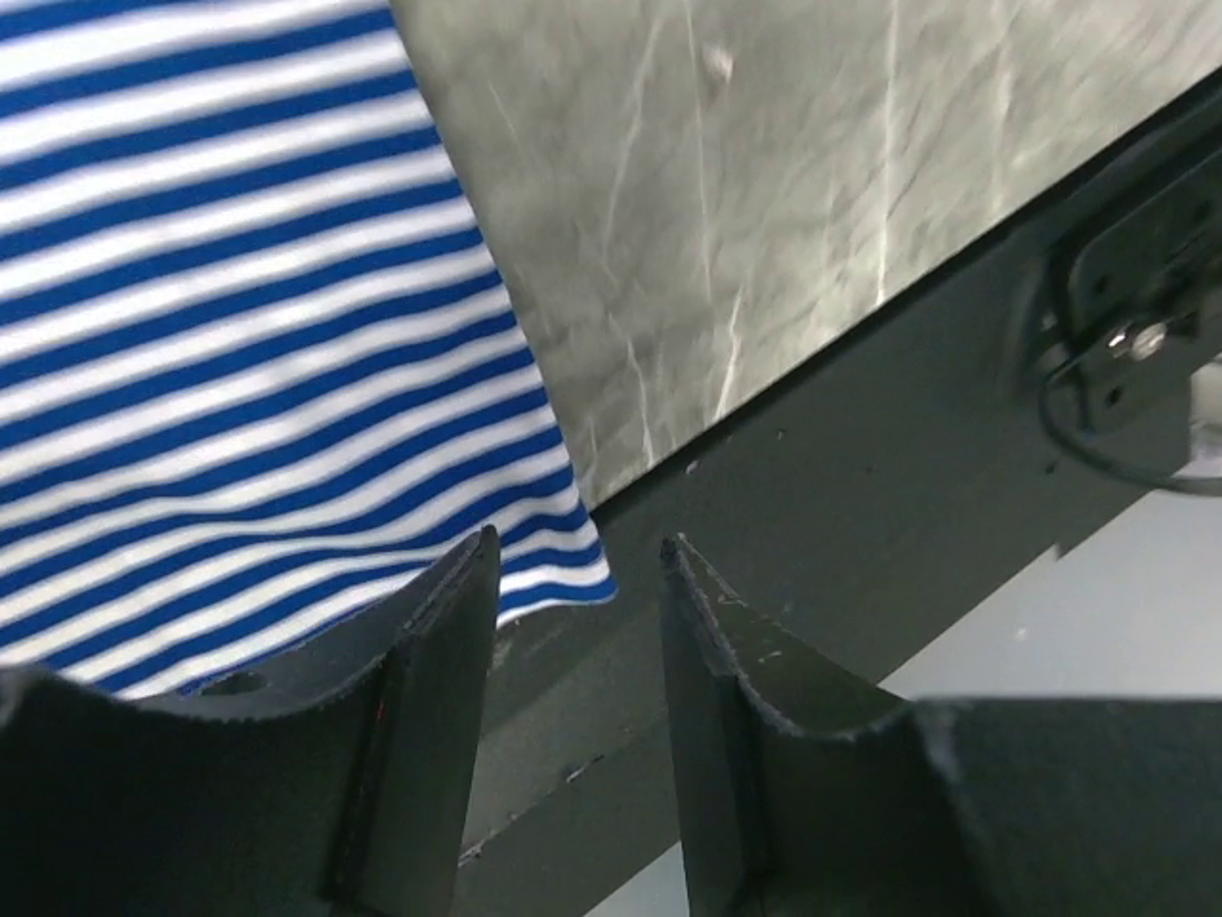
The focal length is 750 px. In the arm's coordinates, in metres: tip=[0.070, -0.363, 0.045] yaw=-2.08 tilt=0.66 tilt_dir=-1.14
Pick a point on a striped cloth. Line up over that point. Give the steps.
Striped cloth: pixel (273, 396)
Going straight down, the gripper lands at: (532, 498)
Gap right in the picture ≈ -0.052 m
Gap up in the picture ≈ 0.029 m
Picture right, in the arm's axes = (cos(yaw), sin(yaw)) = (cos(-2.08), sin(-2.08)) = (-0.487, -0.873)
Picture up, in the arm's axes = (-sin(yaw), cos(yaw)) = (0.873, -0.487)
Move = gap right × picture right + gap up × picture up = -0.052 × (-0.487, -0.873) + 0.029 × (0.873, -0.487) = (0.051, 0.031) m
New position = tip + move = (0.070, -0.363) + (0.051, 0.031) = (0.121, -0.332) m
Length of the move = √(0.051² + 0.031²) = 0.060 m
Already lined up (within 0.02 m)? 0.060 ≥ 0.02, so no
